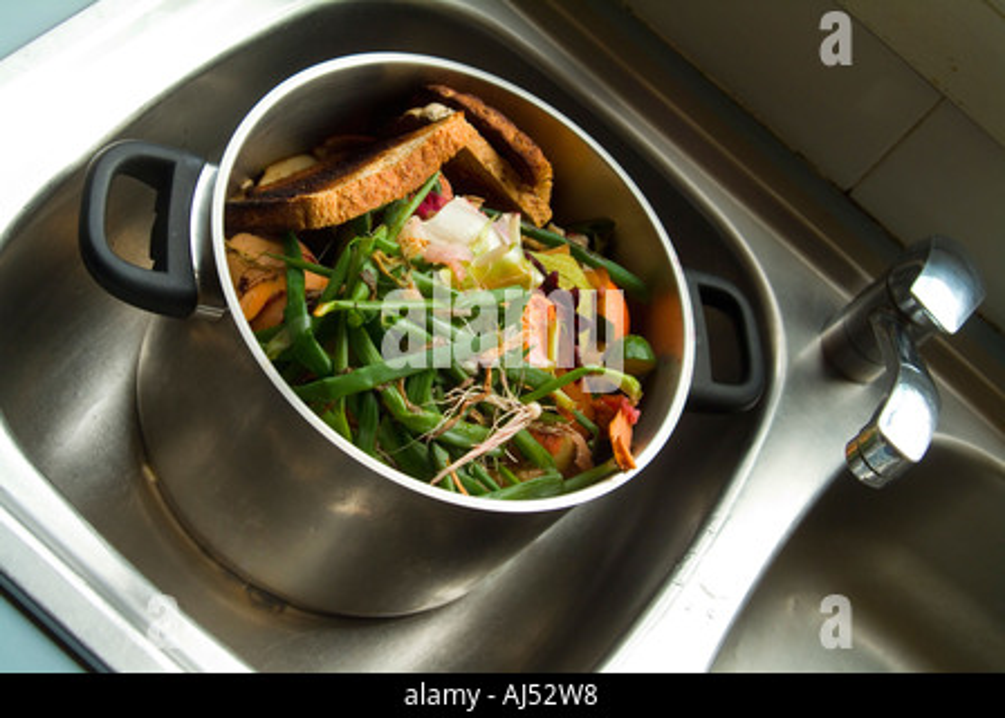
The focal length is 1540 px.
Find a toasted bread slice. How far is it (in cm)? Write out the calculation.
Position in the image: (351, 180)
Opposite edges: (227, 227), (476, 133)
Size in pixels = sqrt((476 - 227)^2 + (227 - 133)^2) = 266 px
Physical size: about 12.4 cm
Distance from the camera = focal length * physical size / size in pixels = 1540 * 12.4 / 266 = 71.8 cm
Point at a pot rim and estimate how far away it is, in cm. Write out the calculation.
Position in the image: (312, 416)
Opposite edges: (250, 111), (644, 465)
Size in pixels = sqrt((644 - 250)^2 + (465 - 111)^2) = 530 px
Physical size: about 23.2 cm
Distance from the camera = focal length * physical size / size in pixels = 1540 * 23.2 / 530 = 67.4 cm
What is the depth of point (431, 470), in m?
0.700
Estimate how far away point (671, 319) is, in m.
0.765
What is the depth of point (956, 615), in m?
0.885
